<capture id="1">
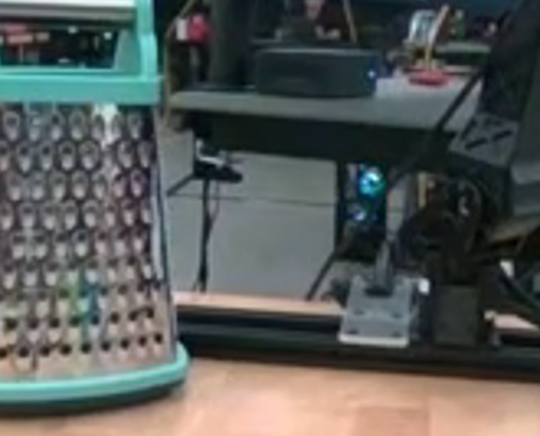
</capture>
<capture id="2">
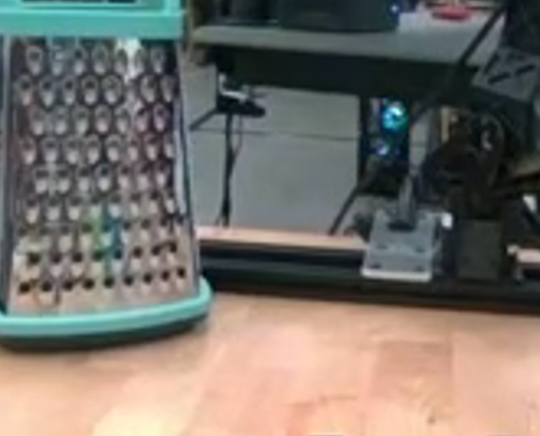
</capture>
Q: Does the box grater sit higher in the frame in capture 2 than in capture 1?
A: yes
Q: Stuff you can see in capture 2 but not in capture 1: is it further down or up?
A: down
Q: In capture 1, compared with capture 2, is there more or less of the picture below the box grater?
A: less
